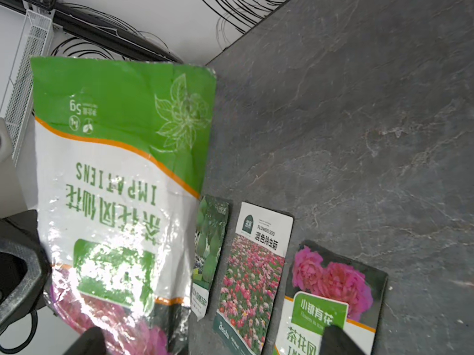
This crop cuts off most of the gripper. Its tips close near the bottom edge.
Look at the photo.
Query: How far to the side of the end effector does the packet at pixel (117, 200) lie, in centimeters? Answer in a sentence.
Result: The lateral shift required before the jaws line up with the packet at pixel (117, 200) is 4.6 centimetres left.
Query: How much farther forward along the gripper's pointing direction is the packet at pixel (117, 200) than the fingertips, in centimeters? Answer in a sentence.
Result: Along where the gripper points, the separation between its tips and the packet at pixel (117, 200) is 5.5 centimetres.
